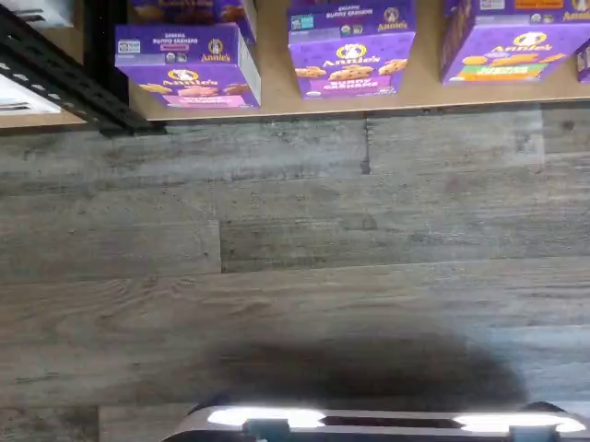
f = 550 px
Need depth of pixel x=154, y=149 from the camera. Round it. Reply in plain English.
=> Close to 89 cm.
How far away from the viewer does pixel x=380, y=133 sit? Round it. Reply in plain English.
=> I'd estimate 87 cm.
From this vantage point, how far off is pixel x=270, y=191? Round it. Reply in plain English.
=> 87 cm.
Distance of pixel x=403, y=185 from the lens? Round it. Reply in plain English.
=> 86 cm, roughly.
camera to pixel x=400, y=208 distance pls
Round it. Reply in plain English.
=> Maybe 85 cm.
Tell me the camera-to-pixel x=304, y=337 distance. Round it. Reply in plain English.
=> 85 cm, roughly.
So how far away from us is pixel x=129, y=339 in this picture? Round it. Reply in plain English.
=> Close to 87 cm.
